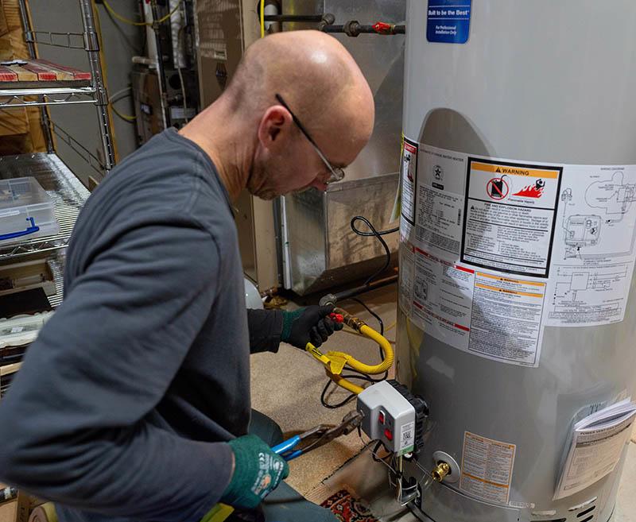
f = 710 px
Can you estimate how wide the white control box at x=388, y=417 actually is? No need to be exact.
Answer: It measures about 11 centimetres.
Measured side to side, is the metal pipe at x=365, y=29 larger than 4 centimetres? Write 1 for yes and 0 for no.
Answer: 0
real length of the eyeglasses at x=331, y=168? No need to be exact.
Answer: I'd put the eyeglasses at x=331, y=168 at 18 centimetres.
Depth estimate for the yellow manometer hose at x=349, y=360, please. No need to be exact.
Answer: The camera is 161 centimetres from the yellow manometer hose at x=349, y=360.
